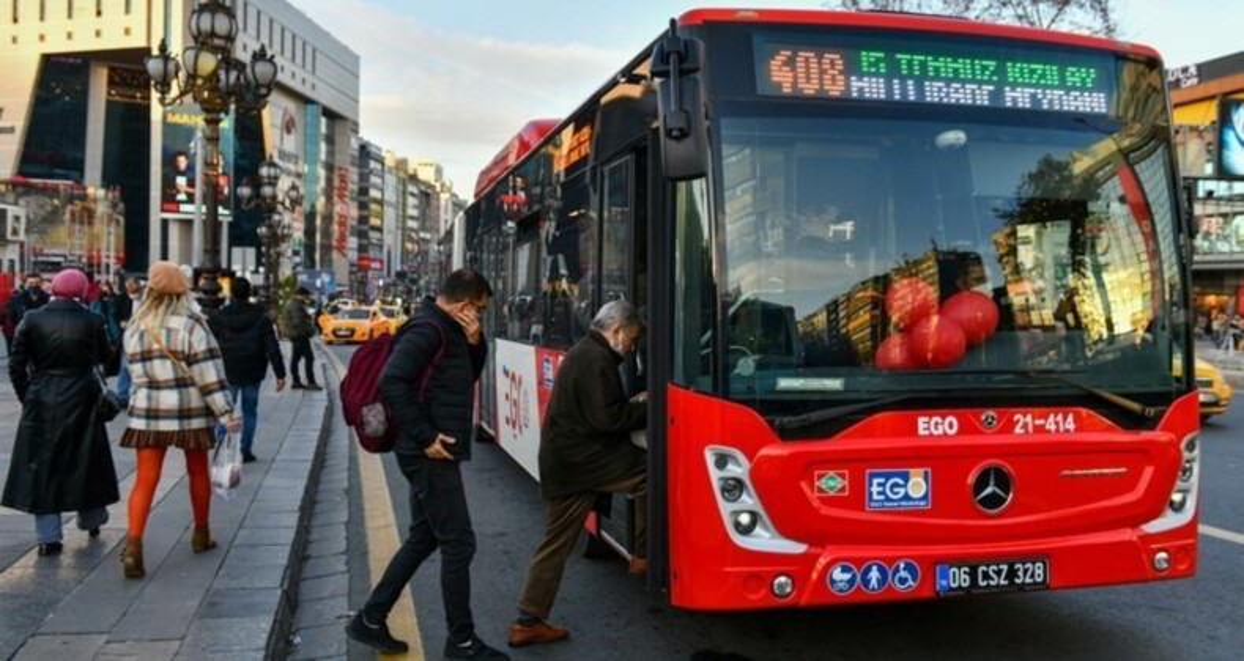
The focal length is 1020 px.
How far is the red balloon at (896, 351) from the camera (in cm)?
417.6
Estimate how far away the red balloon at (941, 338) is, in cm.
421.1
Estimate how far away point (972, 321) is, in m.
4.266
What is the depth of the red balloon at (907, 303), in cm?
422.7
